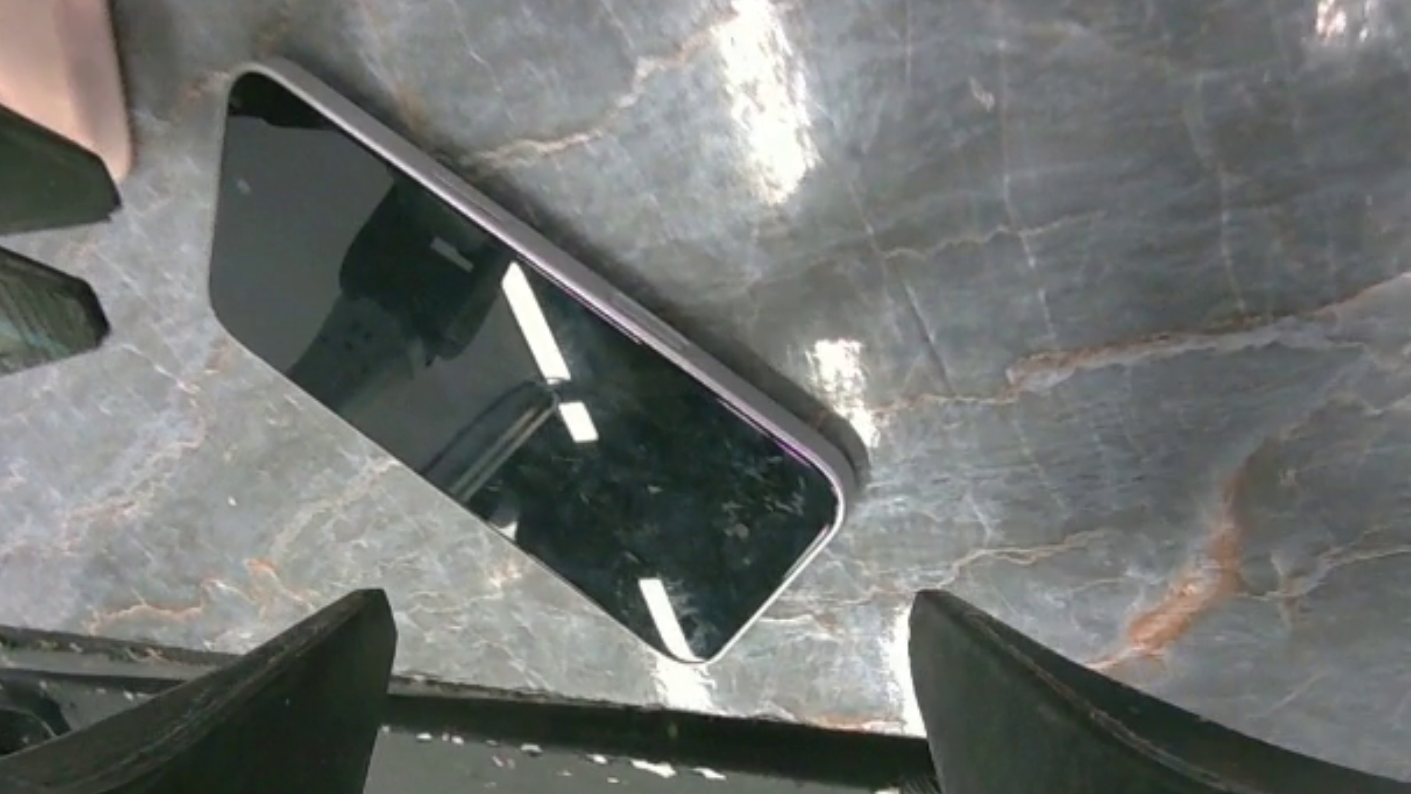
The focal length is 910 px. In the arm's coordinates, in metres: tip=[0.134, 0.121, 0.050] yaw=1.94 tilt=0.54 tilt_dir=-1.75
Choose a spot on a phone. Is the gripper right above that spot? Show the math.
Phone: at (606, 445)
Where the gripper would land: (734, 492)
Gap right in the image ≈ -0.028 m
Gap up in the image ≈ 0.003 m
Image right, in the arm's axes = (cos(yaw), sin(yaw)) = (cos(1.94), sin(1.94)) = (-0.361, 0.933)
Image up, in the arm's axes = (-sin(yaw), cos(yaw)) = (-0.933, -0.361)
Move = gap right · image right + gap up · image up = -0.028 · (-0.361, 0.933) + 0.003 · (-0.933, -0.361) = (0.007, -0.027) m
New position = tip + move = (0.134, 0.121) + (0.007, -0.027) = (0.141, 0.094) m
Length of the move = √(0.007² + (-0.027)²) = 0.028 m
Lined up (within 0.02 m)? 0.028 ≥ 0.02, so no
